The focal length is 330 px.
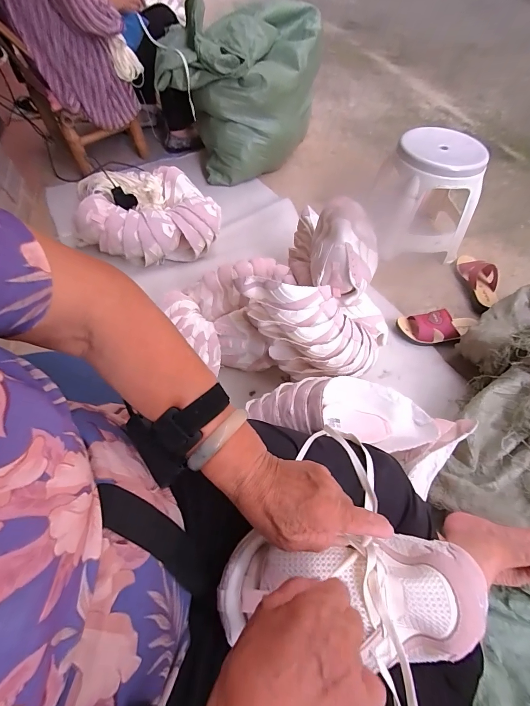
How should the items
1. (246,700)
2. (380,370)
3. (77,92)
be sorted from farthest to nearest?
(77,92) → (380,370) → (246,700)

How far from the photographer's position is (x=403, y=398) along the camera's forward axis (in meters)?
0.568

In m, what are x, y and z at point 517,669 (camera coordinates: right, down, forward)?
(0.416, 0.519, 0.558)

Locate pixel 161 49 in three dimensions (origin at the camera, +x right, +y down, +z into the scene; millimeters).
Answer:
(-325, -957, 1012)

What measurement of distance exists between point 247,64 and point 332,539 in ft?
4.053

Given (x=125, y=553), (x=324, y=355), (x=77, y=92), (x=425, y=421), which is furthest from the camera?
(x=77, y=92)

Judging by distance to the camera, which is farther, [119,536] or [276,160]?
[276,160]

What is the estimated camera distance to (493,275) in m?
0.996

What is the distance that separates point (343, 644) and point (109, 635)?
0.148m

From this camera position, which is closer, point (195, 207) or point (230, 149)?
point (195, 207)

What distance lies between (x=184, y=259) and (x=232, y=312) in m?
0.374

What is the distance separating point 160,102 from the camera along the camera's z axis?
1.466 metres

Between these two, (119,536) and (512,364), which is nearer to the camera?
(119,536)

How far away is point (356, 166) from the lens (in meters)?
1.551

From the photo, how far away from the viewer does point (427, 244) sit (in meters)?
1.066

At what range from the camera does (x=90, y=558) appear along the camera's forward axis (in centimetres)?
21.7

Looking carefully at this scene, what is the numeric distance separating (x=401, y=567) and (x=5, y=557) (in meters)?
0.298

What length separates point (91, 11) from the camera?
935 millimetres

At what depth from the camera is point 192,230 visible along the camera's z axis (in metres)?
0.997

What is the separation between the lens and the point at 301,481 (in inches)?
10.97

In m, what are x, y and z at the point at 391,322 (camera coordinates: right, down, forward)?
(0.363, -0.088, 0.937)

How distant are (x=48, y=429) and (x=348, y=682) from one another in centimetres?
22.8

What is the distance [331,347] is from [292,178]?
1062mm
